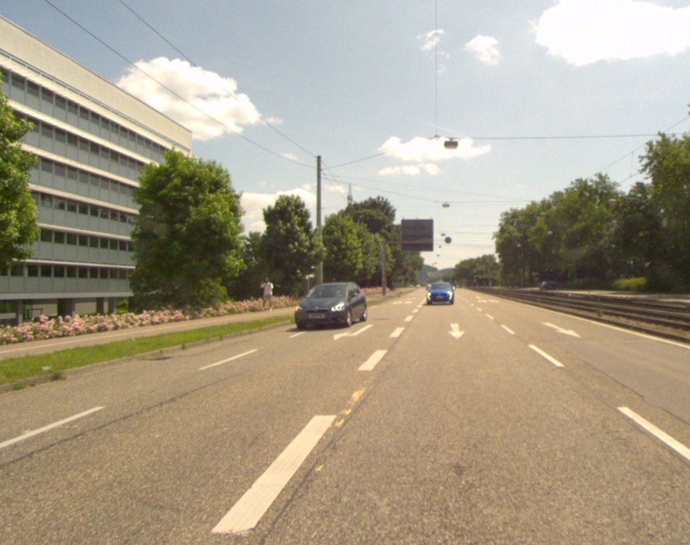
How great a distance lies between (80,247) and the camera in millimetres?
63407

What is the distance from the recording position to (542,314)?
23.3m

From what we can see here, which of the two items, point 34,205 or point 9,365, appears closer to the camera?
point 9,365

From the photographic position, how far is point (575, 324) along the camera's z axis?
58.8 ft

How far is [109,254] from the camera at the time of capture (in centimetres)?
6815

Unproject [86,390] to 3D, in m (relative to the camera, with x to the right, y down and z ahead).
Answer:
(-4.18, 1.99, 10.03)

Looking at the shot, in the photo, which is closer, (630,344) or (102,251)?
(630,344)

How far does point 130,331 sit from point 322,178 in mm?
26692

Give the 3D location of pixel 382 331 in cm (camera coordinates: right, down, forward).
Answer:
(140, 192, 1789)

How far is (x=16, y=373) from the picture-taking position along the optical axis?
36.9 ft

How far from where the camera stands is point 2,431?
7450 mm

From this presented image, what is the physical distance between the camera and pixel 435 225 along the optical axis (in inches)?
2379

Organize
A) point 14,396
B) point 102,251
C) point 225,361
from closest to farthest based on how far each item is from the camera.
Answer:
point 14,396 < point 225,361 < point 102,251

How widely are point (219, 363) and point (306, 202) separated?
90.4 feet

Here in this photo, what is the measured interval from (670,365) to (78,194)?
6392cm

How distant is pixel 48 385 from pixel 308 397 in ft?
16.6

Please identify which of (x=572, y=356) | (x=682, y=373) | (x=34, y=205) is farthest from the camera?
(x=34, y=205)

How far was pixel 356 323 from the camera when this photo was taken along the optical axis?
2172cm

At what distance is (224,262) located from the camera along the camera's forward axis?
1046 inches

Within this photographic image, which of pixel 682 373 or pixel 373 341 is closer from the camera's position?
pixel 682 373

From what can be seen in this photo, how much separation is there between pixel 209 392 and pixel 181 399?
0.47 metres

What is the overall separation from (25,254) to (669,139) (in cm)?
4217

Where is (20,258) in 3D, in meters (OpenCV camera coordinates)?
(-8.75, -0.37, 17.04)
